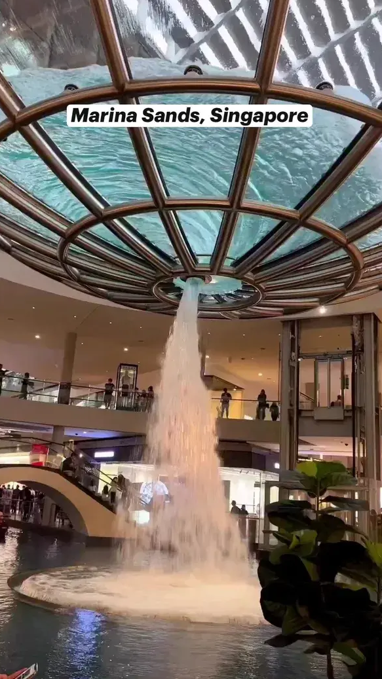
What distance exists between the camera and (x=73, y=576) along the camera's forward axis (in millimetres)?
10408

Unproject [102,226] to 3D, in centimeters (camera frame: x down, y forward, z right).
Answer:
(-183, 903, -144)

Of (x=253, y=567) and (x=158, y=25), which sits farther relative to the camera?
(x=253, y=567)

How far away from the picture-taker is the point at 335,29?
4937mm

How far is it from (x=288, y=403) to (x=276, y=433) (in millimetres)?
2128

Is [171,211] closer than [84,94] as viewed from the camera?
No

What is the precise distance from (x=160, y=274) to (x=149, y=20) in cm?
563

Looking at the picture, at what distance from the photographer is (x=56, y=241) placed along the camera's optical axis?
31.6 feet

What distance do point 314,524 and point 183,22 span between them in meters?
4.29

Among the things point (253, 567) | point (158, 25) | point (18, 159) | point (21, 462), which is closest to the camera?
point (158, 25)

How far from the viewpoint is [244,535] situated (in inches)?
758

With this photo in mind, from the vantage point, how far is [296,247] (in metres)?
9.27

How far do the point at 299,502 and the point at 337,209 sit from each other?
229 inches

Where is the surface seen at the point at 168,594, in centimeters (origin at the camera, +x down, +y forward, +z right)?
(405, 883, -35)

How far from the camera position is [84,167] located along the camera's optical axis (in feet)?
23.3

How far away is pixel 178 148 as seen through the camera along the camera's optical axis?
260 inches

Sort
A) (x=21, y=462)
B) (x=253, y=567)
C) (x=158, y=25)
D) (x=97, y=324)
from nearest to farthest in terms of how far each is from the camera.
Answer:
(x=158, y=25) < (x=253, y=567) < (x=21, y=462) < (x=97, y=324)

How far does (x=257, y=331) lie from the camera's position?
23.9m

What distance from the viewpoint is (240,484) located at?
96.8 ft

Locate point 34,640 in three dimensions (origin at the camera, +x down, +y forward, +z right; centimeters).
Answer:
(303, 560, -158)

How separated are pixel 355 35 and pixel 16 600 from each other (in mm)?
7959

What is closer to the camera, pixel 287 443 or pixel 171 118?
pixel 171 118

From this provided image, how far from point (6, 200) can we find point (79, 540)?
14.3 m
